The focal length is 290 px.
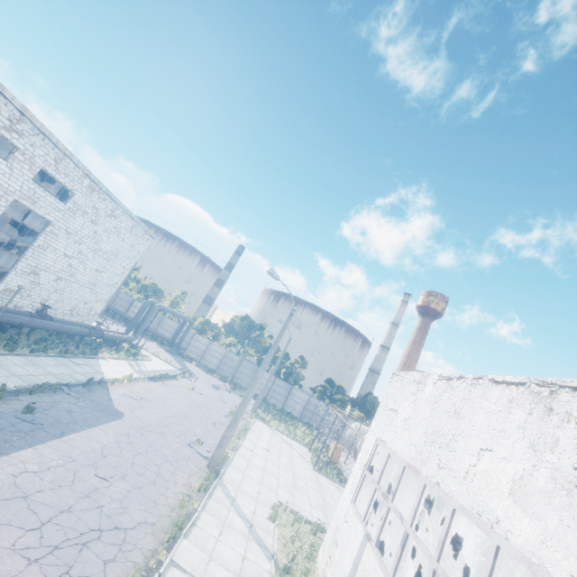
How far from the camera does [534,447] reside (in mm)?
4922

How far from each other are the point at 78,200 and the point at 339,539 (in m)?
25.6

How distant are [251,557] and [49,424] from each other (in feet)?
28.5

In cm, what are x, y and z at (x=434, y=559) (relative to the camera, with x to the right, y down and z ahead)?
(295, 549, 584)

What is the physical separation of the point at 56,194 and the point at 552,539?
29.5m

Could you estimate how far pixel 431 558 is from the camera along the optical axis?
592cm

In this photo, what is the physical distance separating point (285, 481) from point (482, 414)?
575 inches

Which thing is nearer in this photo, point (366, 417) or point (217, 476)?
point (217, 476)

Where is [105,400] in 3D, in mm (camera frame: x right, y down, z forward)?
(-9579, 5860, 15062)

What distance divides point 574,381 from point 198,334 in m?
45.4

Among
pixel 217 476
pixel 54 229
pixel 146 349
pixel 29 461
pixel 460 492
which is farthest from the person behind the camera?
pixel 146 349

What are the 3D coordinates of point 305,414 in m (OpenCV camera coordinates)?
(2.47, 18.64, 42.75)

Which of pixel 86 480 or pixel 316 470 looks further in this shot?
pixel 316 470

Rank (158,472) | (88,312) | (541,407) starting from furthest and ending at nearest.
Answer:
(88,312) → (158,472) → (541,407)

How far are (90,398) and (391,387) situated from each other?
47.8ft

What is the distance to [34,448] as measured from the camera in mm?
9156

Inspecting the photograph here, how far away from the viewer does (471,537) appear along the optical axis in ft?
36.3

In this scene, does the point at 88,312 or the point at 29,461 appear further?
the point at 88,312

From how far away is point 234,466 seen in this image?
51.2 feet

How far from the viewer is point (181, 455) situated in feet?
44.9

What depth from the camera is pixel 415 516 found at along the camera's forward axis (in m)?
7.08

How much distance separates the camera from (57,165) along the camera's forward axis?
1872 centimetres

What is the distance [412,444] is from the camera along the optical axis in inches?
339
